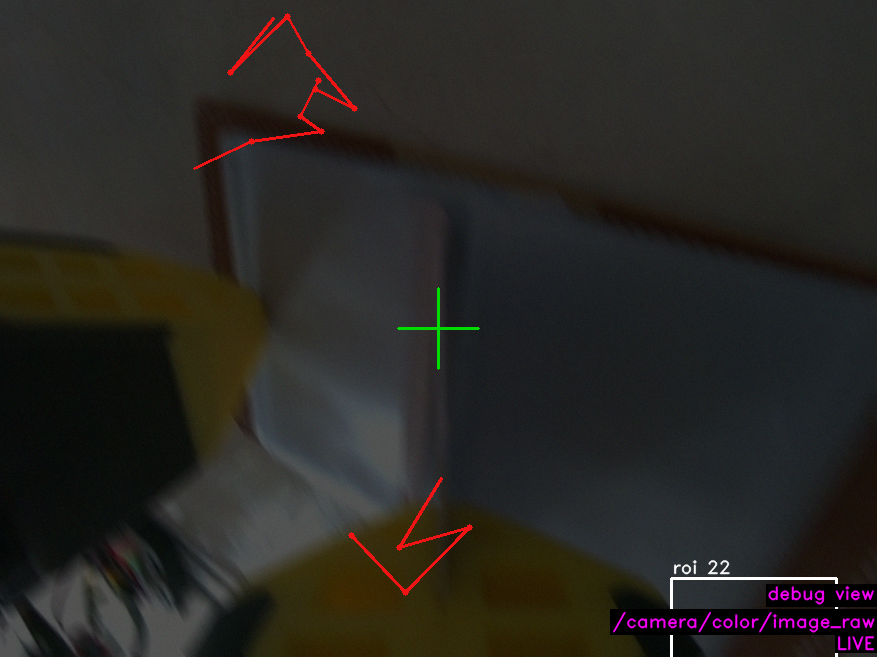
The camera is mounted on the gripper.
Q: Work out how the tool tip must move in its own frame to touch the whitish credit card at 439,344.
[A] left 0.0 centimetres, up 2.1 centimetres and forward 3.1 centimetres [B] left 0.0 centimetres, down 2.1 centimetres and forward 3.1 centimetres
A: [A] left 0.0 centimetres, up 2.1 centimetres and forward 3.1 centimetres
